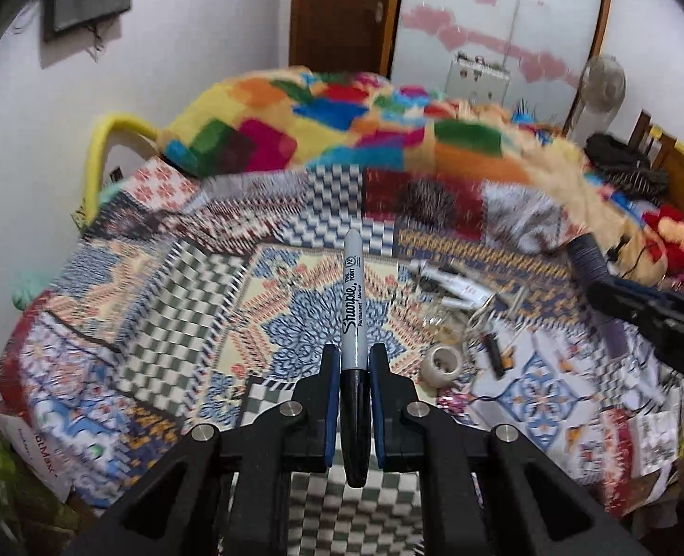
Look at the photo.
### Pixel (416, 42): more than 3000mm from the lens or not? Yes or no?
no

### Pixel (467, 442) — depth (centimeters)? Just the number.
6.2

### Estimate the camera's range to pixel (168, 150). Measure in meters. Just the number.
0.528

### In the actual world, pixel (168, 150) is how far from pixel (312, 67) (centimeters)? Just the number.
231.1

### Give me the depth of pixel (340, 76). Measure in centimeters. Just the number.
80.4

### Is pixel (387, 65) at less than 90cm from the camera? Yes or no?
no

